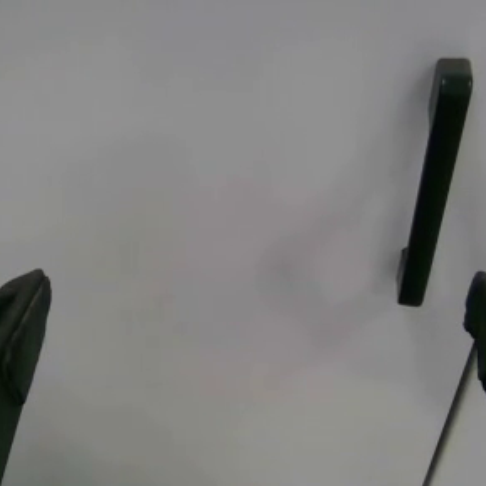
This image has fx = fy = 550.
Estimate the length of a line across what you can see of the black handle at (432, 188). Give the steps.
True size ≈ 10.8 cm
Opposite edges: (411, 306), (457, 59)
Size in pixels = √((457 - 411)² + (306 - 59)²) = 251 px
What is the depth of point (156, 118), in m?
0.252
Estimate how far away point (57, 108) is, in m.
0.261
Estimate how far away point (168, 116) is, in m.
0.250
